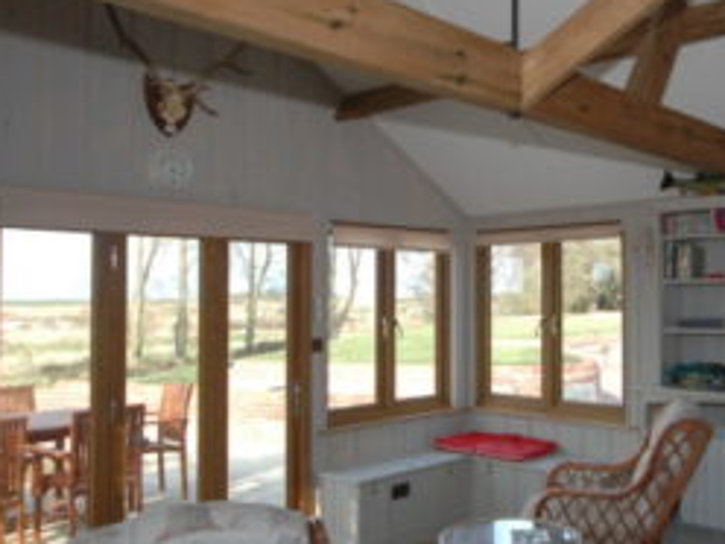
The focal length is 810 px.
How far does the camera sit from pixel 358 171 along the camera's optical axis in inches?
212

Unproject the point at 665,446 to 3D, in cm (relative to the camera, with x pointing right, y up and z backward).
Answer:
(144, -83, -370)

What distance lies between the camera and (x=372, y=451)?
5.43 m

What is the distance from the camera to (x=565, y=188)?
203 inches

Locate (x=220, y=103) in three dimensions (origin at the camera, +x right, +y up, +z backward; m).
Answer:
(-0.75, 0.94, -4.71)

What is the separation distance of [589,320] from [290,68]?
99.1 inches

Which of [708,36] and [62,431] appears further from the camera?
[62,431]

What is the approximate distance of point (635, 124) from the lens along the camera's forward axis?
3.08 metres

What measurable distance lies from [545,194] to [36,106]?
3.00m

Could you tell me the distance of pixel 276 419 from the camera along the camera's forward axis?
5029 millimetres

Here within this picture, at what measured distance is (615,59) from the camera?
13.0ft

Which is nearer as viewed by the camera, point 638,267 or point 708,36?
point 708,36

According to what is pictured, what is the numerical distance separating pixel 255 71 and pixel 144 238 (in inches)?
47.6

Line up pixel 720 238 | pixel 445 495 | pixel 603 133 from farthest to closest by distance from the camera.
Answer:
pixel 445 495 > pixel 720 238 > pixel 603 133

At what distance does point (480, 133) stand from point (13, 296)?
274 cm

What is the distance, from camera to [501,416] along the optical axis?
579cm

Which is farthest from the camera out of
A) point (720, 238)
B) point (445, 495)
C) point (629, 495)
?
point (445, 495)

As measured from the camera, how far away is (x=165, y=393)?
4.50 m

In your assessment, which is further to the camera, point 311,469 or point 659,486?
point 311,469

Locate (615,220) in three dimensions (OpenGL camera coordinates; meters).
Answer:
(1.66, 0.33, -5.11)

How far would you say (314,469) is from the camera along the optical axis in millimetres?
5103

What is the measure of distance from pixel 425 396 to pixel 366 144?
1833 millimetres

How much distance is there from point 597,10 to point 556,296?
129 inches
